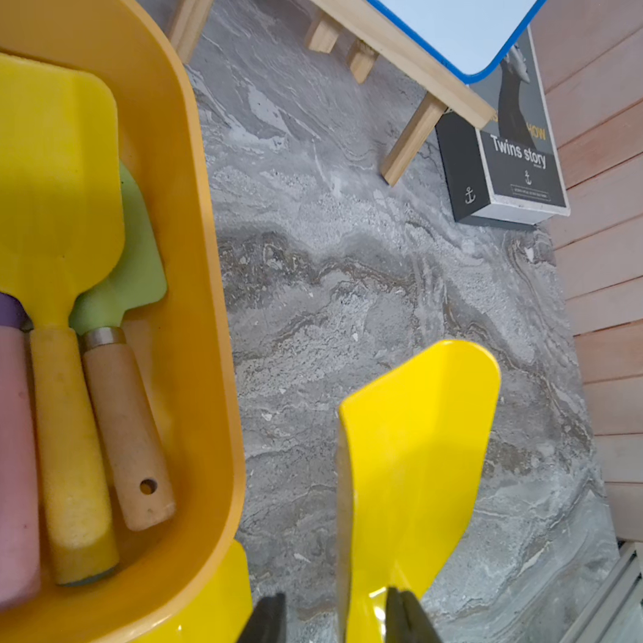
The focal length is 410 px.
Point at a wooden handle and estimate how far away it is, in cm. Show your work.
Location: (145, 492)
Endpoints: (106, 344), (152, 524)
Apparent span = √((152 − 106)² + (524 − 344)²) = 186 px
Physical span ≈ 7.9 cm
Distance from the camera = focal length × physical span / apparent span = 410 × 7.9 / 186 = 17.4 cm
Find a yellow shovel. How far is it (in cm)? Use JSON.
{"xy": [414, 423], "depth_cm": 11.6}
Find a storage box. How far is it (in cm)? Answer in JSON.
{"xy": [503, 174], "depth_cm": 39.7}
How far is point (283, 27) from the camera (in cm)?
30.7
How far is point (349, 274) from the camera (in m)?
0.315
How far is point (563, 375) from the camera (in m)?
0.512
